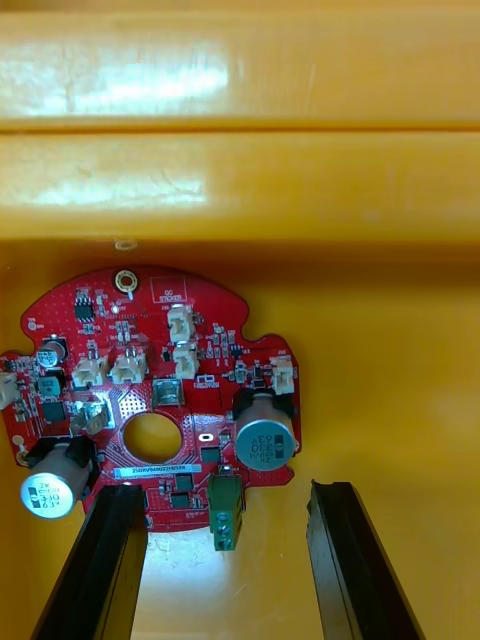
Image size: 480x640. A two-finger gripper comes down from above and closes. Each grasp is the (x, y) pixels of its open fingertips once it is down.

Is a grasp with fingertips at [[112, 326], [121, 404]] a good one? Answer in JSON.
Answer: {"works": true}

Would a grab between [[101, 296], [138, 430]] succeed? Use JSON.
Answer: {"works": true}

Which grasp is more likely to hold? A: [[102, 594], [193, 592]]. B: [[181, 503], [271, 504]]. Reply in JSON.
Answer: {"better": "B", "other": "misses"}

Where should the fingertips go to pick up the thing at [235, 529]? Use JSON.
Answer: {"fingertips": [[176, 504], [276, 503]]}

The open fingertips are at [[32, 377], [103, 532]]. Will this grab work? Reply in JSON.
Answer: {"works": true}

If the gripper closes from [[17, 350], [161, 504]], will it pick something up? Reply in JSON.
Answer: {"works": false, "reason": "slips"}

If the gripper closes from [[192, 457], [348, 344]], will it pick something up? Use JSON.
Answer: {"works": true}

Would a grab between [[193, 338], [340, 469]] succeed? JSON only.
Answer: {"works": true}

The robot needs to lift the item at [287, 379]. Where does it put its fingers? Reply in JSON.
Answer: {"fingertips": [[221, 362], [318, 449]]}

